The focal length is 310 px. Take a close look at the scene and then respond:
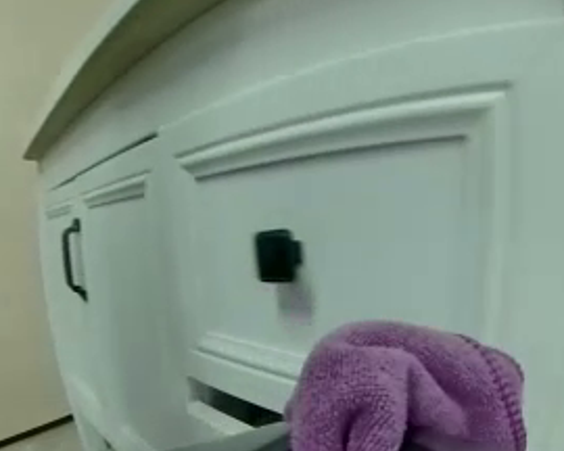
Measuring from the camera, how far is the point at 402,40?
0.151 metres

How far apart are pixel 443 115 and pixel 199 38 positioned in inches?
9.02

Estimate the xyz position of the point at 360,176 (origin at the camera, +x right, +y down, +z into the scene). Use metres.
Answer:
(0.040, -0.027, 0.164)

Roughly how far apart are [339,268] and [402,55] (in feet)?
0.382

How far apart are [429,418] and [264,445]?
5.0 centimetres

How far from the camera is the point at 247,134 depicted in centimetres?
20.8

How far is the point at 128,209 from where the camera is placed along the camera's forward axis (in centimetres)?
36.0

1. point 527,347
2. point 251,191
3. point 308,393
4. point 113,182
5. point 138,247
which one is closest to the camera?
point 308,393

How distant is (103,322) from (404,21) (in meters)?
0.502

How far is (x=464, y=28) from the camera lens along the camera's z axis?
12.9 cm

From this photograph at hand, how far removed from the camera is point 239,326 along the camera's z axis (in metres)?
0.234

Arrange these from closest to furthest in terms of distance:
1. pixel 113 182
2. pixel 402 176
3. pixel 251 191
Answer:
pixel 402 176
pixel 251 191
pixel 113 182

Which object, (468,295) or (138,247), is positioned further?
(138,247)

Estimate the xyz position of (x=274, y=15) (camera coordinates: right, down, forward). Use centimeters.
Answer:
(-1.1, -14.7, 21.0)

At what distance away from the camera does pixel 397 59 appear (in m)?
0.143

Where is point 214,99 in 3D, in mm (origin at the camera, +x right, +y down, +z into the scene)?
(-55, -98, 249)

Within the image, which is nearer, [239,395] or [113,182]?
[239,395]

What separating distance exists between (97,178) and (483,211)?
452 millimetres

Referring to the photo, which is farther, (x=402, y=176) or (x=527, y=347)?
(x=402, y=176)

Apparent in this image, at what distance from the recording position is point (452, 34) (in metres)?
0.126

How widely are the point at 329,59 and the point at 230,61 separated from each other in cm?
9.1

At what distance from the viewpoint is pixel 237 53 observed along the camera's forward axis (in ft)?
0.766

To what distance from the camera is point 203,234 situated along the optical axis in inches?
9.82
